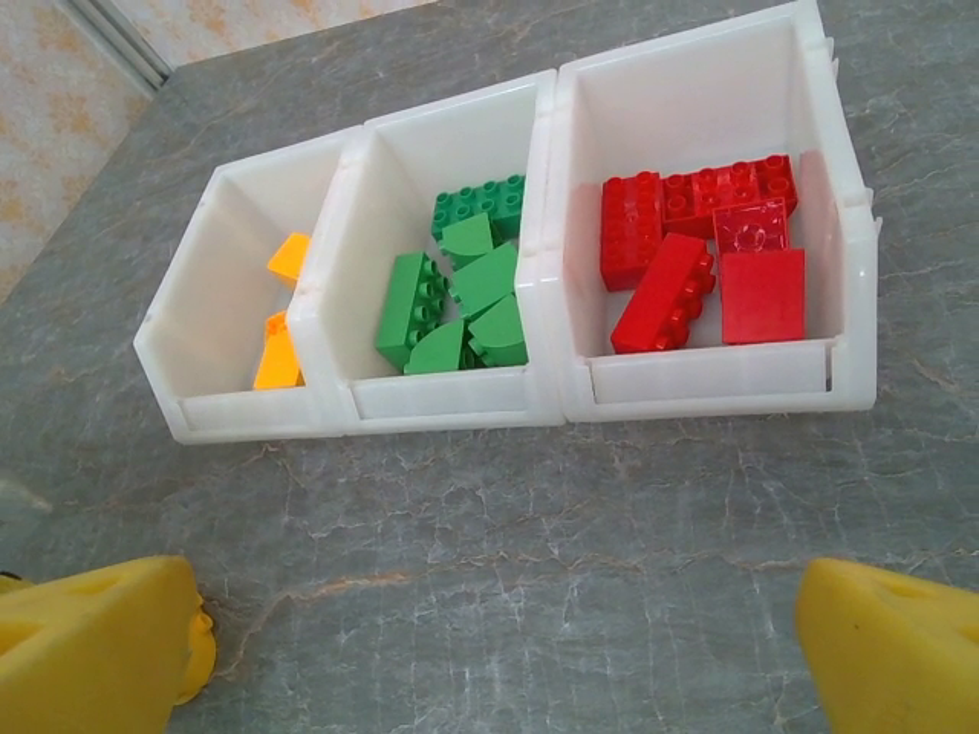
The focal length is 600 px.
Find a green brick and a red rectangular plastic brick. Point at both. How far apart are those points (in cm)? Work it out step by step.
Green brick: at (416, 289), depth ≈ 33.2 cm
Red rectangular plastic brick: at (653, 324), depth ≈ 26.2 cm
Gap across the image ≈ 11.6 cm
Depth gap = 33.2 - 26.2 = 7.0 cm
Total distance = √(gap across the image² + depth gap²) = √(11.6² + 7.0²) = 13.5 cm
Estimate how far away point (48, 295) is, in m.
0.58
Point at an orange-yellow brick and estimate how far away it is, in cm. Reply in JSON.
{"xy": [280, 370], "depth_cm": 34.5}
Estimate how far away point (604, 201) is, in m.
0.32
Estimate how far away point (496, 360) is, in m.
0.30
